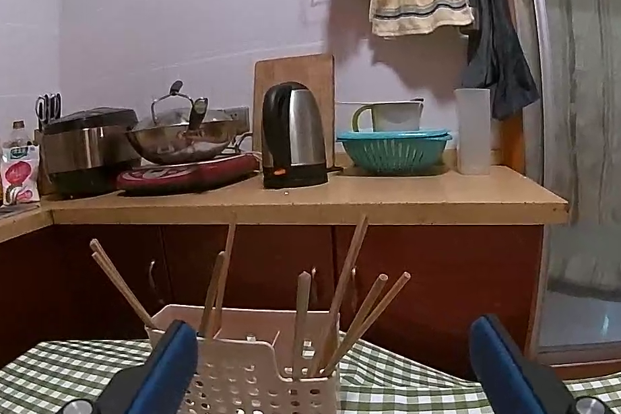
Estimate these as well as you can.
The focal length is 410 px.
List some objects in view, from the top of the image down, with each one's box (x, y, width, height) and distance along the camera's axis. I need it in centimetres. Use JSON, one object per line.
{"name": "wooden cutting board", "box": [251, 54, 84, 112], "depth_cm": 120.2}
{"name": "electric kettle", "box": [261, 81, 66, 107], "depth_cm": 88.0}
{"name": "rice cooker", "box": [41, 108, 100, 89], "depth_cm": 96.9}
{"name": "teal plastic basket", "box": [337, 130, 114, 45], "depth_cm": 95.6}
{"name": "wooden chopstick", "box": [311, 213, 57, 156], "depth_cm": 37.9}

